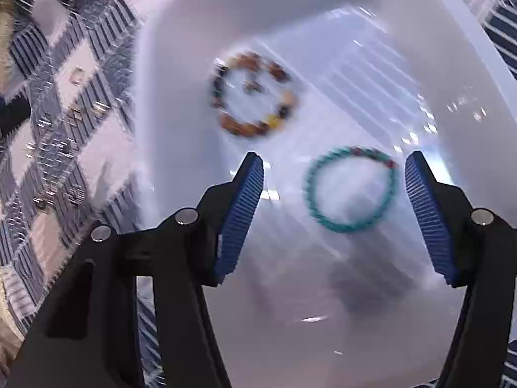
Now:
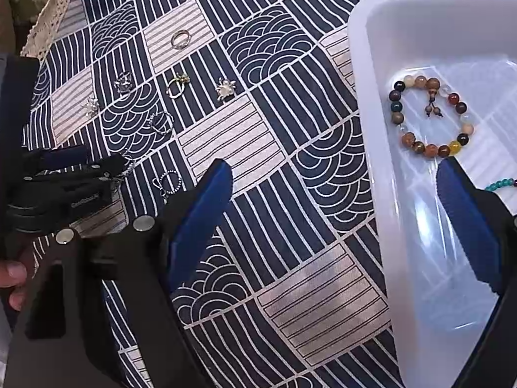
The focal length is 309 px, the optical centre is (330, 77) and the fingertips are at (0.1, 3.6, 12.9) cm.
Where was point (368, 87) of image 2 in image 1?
[145, 88]
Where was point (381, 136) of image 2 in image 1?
[150, 132]
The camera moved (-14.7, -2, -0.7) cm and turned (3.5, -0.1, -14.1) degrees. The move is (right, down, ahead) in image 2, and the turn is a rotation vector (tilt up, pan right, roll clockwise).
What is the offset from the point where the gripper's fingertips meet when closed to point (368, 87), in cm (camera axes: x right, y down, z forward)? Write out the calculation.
Same point in image 1: (145, 88)
Lens distortion: too large to triangulate
Depth ≈ 18.4 cm
Right of the camera = (x − centre x) × depth / focal length = (368 − 330) × 18.4 / 309 = 2.3 cm
Down from the camera = (y − centre y) × depth / focal length = (87 − 77) × 18.4 / 309 = 0.6 cm
From the fingertips = (right, down, depth) − fingertips = (2.3, 0.6, 18.4) − (0.1, 3.6, 12.9) = (2.2, -3.0, 5.5) cm
Between the fingers? no
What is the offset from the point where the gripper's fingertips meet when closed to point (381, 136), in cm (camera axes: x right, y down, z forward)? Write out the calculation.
Same point in image 1: (150, 132)
Lens distortion: too large to triangulate
Depth ≈ 16.7 cm
Right of the camera = (x − centre x) × depth / focal length = (381 − 330) × 16.7 / 309 = 2.8 cm
Down from the camera = (y − centre y) × depth / focal length = (136 − 77) × 16.7 / 309 = 3.2 cm
From the fingertips = (right, down, depth) − fingertips = (2.8, 3.2, 16.7) − (0.1, 3.6, 12.9) = (2.7, -0.4, 3.8) cm
Between the fingers? no
